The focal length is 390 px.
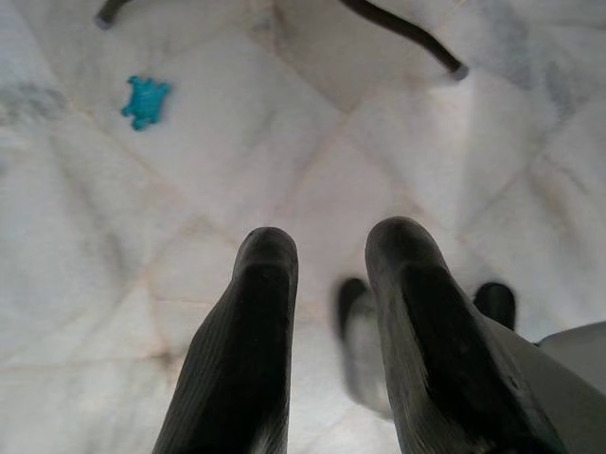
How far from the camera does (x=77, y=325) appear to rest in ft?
2.102

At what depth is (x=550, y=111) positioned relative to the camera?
0.631 metres

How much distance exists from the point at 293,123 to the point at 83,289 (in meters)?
0.451

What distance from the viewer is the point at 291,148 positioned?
640 millimetres

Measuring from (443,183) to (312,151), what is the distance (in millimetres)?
222

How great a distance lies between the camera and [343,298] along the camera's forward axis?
0.631 metres

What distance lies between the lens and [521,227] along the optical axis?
62.6cm

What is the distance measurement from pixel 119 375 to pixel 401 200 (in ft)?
1.806

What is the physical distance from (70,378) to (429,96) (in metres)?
0.765

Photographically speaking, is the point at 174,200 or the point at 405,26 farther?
the point at 174,200

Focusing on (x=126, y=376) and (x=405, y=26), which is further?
(x=126, y=376)

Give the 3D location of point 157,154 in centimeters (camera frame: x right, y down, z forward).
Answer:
(-25.2, -12.6, 64.4)

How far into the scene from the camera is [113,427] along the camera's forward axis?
24.95 inches

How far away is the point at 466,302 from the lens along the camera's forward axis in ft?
0.224

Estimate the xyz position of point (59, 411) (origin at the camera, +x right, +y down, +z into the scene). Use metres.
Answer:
(-0.415, 0.306, 0.636)

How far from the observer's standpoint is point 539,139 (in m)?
0.630

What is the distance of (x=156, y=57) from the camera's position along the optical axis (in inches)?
25.56

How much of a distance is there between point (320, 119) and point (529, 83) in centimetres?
35.5

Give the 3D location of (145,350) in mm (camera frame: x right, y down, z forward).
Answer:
(-270, 203, 636)

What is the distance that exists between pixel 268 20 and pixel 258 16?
19mm

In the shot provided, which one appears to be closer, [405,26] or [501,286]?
[405,26]
